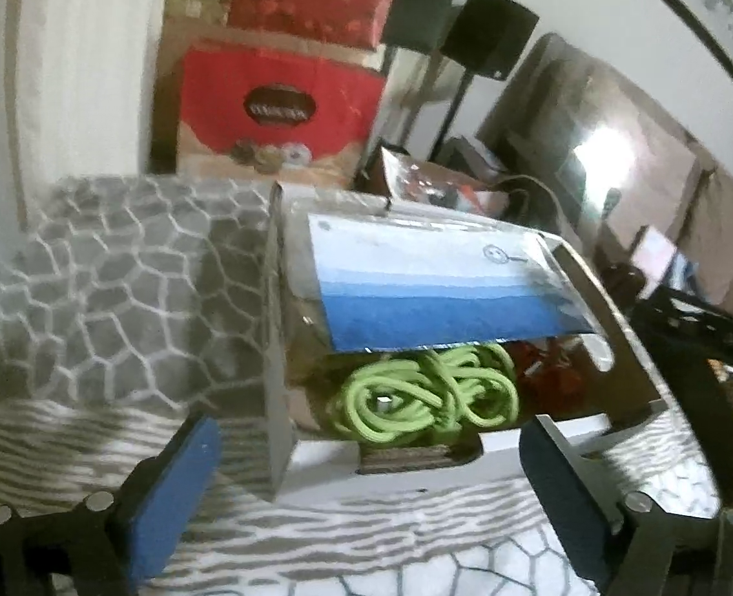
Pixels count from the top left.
- Point to a cardboard box, then give the depth in m.
= (308, 468), 0.133 m
- What distance separates the point at (248, 240) from the camera, in m? Just the number.
= 0.297
- Does the photo show a blue-and-white packet? True or false?
= True
